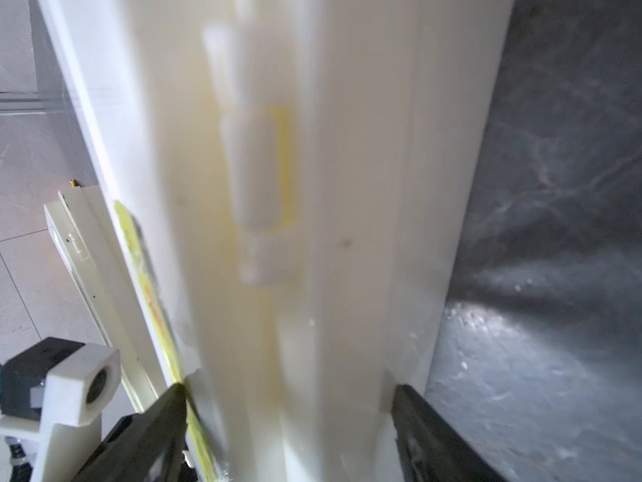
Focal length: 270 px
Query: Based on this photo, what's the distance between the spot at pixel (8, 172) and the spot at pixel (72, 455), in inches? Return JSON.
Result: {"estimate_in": 29.8}
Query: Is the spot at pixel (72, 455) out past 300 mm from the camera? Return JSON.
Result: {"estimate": false}
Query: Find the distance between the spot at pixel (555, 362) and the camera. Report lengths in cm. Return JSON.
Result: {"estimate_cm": 10.2}
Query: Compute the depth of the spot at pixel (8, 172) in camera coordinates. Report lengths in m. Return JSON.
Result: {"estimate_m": 0.562}
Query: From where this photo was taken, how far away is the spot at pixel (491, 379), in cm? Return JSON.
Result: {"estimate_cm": 11.8}
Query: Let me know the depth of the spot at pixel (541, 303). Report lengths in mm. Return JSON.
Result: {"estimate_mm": 99}
